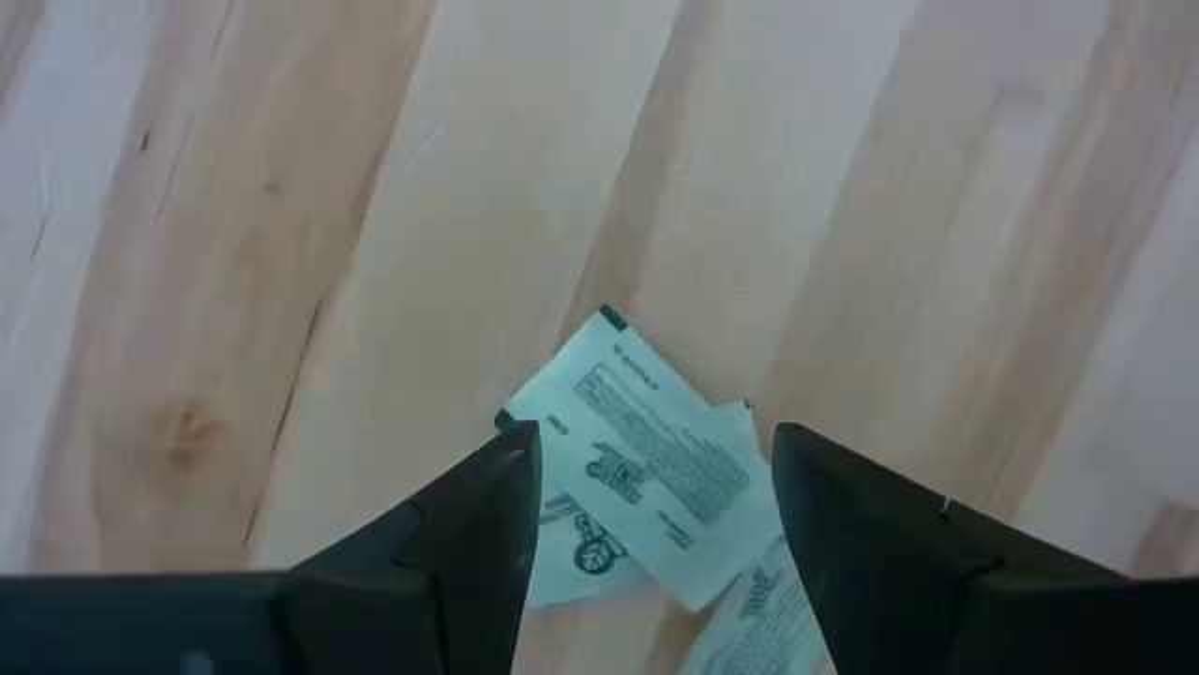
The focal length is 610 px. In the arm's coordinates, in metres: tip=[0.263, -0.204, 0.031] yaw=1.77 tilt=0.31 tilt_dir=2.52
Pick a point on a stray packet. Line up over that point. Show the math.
Stray packet: pixel (660, 467)
Spot straight below the gripper: (629, 418)
Error right in the picture ~ 0.007 m
Error up in the picture ~ -0.012 m
Picture right, in the arm's axes = (cos(yaw), sin(yaw)) = (cos(1.77), sin(1.77)) = (-0.198, 0.980)
Picture up, in the arm's axes = (-sin(yaw), cos(yaw)) = (-0.980, -0.198)
Move = error right * picture right + error up * picture up = 0.007 * (-0.198, 0.980) + (-0.012) * (-0.980, -0.198) = (0.010, 0.009) m
Target = tip + move = (0.263, -0.204) + (0.010, 0.009) = (0.273, -0.195) m
Distance to move = sqrt(0.010**2 + 0.009**2) = 0.013 m
Lined up before the move (within 0.02 m)? 0.013 < 0.02, so yes
